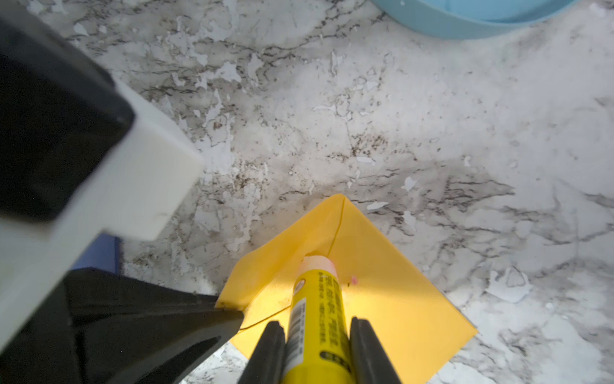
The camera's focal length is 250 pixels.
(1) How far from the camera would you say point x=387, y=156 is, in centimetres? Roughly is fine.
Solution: 14 cm
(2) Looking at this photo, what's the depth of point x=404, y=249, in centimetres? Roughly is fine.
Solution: 15 cm
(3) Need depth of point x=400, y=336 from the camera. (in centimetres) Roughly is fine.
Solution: 15 cm
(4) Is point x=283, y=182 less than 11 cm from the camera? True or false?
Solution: false
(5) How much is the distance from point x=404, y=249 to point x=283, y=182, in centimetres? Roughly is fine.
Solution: 8 cm
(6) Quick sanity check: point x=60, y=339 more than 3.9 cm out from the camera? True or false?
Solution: true
